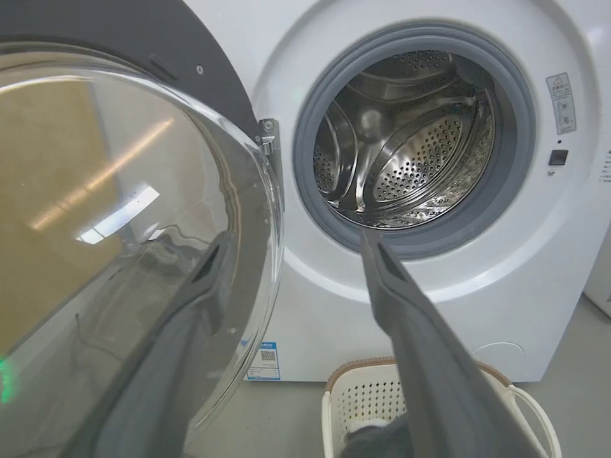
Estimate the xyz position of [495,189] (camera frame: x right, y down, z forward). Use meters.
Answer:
(0.284, -0.059, 0.461)

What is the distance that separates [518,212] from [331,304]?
327 mm

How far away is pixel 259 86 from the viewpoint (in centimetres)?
39.8

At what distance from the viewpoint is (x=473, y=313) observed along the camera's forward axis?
1.740 feet

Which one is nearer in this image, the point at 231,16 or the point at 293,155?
the point at 231,16

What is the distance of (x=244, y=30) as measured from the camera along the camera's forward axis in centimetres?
36.0

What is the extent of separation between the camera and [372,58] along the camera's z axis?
15.02 inches

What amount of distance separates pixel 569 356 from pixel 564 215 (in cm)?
45.1

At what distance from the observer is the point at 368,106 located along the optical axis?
75.7 cm

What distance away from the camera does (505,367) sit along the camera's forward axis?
58.8 centimetres

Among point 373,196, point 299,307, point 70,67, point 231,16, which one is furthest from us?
point 373,196

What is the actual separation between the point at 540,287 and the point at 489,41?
387mm

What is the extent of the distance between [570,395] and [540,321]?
22.4 cm

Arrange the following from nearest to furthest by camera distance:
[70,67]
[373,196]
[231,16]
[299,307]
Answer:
[70,67] → [231,16] → [299,307] → [373,196]

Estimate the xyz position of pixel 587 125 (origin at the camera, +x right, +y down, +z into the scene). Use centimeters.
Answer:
(37.5, -13.8, 39.6)

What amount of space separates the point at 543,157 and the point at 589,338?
0.589m

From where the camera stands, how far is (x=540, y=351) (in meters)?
0.566

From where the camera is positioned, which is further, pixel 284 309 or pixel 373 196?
pixel 373 196

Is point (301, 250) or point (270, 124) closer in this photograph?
point (270, 124)

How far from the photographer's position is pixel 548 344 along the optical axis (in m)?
0.557

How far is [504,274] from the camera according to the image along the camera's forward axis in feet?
1.619

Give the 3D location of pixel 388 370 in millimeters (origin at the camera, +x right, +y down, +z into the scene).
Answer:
(140, 241, 531)

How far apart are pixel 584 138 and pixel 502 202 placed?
13.0 cm
